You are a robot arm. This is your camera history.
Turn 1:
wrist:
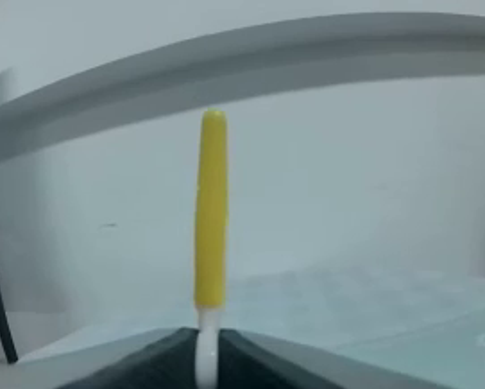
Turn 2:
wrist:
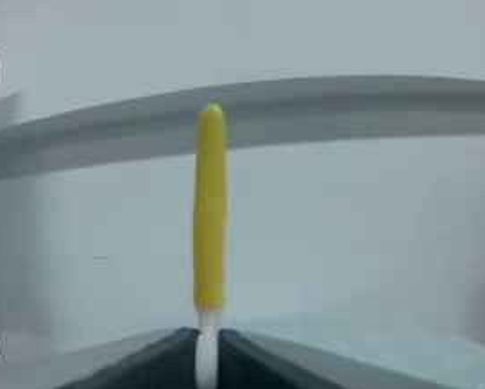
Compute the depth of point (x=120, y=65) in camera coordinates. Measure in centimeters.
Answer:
82.4
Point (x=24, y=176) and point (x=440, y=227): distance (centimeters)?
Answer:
172.4
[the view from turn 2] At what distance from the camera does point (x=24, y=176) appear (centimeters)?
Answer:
95.2
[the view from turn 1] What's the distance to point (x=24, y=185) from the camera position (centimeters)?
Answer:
93.4
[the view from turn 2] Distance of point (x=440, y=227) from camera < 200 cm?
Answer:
Yes
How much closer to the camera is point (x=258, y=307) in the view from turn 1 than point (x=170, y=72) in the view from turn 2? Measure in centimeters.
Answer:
20.0
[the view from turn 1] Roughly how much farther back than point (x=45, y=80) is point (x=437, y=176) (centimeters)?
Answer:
12.0
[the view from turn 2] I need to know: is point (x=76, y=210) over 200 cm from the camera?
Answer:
No
